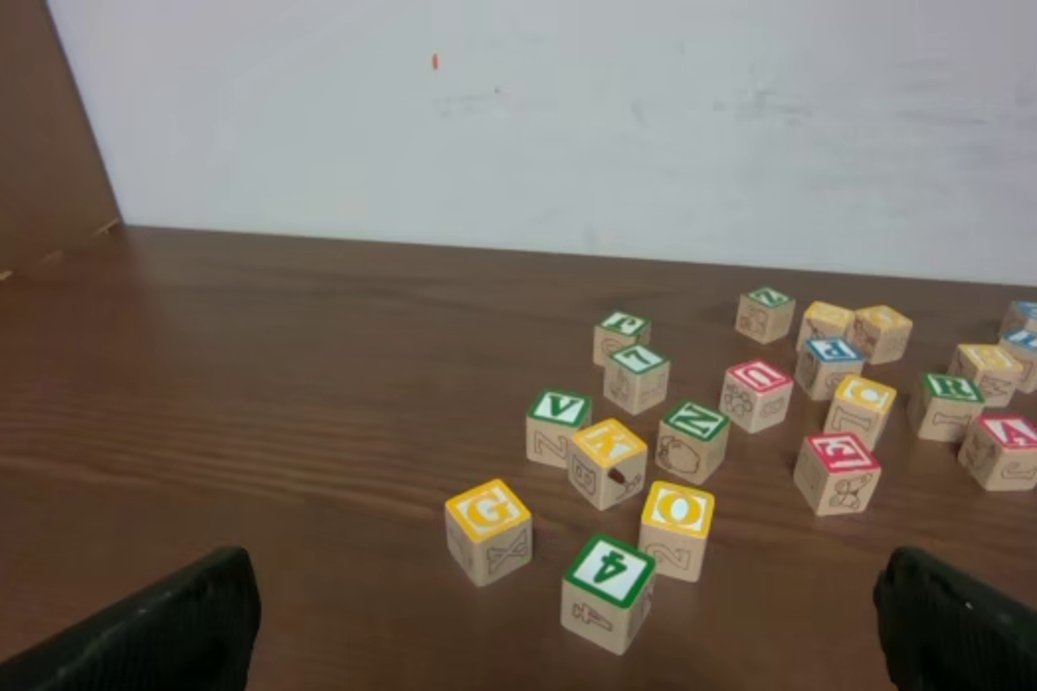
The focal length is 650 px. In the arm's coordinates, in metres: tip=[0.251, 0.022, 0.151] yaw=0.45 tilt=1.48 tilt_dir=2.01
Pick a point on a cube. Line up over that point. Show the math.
Cube: pixel (1004, 454)
Going straight down, the gripper lands: below the picture
Error right in the picture ≈ 0.239 m
Error up in the picture ≈ 0.196 m
Picture right, in the arm's axes = (cos(yaw), sin(yaw)) = (cos(0.45), sin(0.45)) = (0.900, 0.435)
Picture up, in the arm's axes = (-sin(yaw), cos(yaw)) = (-0.435, 0.900)
Move = error right × picture right + error up × picture up = 0.239 × (0.900, 0.435) + 0.196 × (-0.435, 0.900) = (0.130, 0.280) m
Target = tip + move = (0.251, 0.022) + (0.130, 0.280) = (0.381, 0.302) m
Distance to move = √(0.130² + 0.280²) = 0.309 m
Lined up before the move (within 0.02 m)? 0.309 ≥ 0.02, so no
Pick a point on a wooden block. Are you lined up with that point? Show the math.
Wooden block: pixel (679, 507)
Going straight down, the gripper lands: below the picture
Error right in the picture ≈ 0.060 m
Error up in the picture ≈ 0.151 m
Picture right, in the arm's axes = (cos(yaw), sin(yaw)) = (cos(0.45), sin(0.45)) = (0.900, 0.435)
Picture up, in the arm's axes = (-sin(yaw), cos(yaw)) = (-0.435, 0.900)
Move = error right × picture right + error up × picture up = 0.060 × (0.900, 0.435) + 0.151 × (-0.435, 0.900) = (-0.012, 0.162) m
Target = tip + move = (0.251, 0.022) + (-0.012, 0.162) = (0.239, 0.184) m
Distance to move = √((-0.012)² + 0.162²) = 0.162 m
Lined up (within 0.02 m)? 0.162 ≥ 0.02, so no
